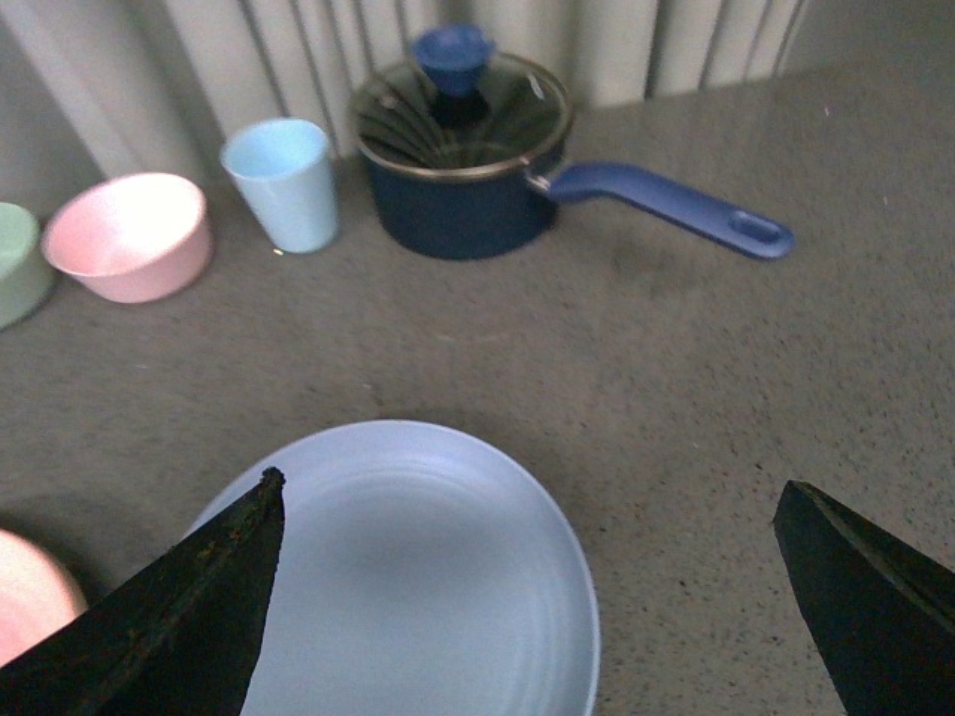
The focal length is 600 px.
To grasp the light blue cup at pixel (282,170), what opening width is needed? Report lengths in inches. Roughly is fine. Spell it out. three inches
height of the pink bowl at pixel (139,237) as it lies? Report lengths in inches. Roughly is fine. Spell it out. two inches
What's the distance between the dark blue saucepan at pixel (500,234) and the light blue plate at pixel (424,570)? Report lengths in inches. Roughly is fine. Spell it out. ten inches
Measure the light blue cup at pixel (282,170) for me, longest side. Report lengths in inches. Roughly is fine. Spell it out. four inches
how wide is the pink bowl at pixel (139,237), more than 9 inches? no
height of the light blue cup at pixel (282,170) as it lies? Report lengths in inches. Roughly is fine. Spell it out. three inches
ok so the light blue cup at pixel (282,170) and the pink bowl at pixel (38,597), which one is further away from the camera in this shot the light blue cup
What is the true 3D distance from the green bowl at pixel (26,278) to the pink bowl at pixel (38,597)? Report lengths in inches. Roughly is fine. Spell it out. ten inches
